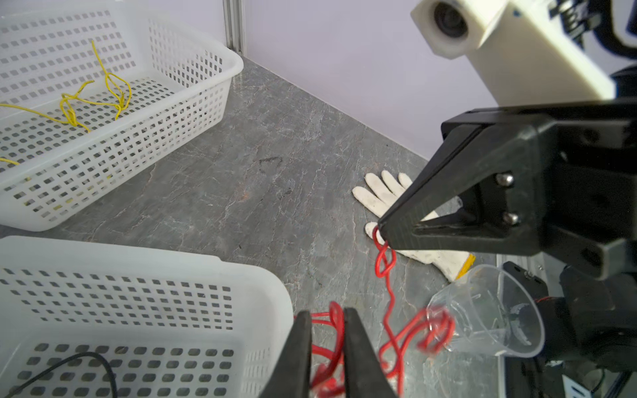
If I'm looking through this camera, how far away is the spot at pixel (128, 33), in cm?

39.2 cm

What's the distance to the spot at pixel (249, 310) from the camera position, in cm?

19.4 cm

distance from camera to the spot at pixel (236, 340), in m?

0.227 m

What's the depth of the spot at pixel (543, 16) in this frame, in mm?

89 mm

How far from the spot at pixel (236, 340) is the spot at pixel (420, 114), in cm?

52.4 cm

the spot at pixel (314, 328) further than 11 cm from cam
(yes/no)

yes

